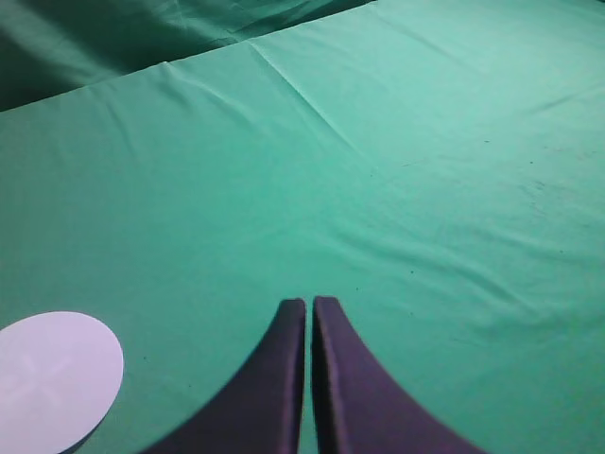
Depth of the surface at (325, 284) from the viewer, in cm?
41.2 cm.
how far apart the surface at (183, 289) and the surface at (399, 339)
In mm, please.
190 mm.
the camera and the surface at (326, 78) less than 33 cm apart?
Nope.
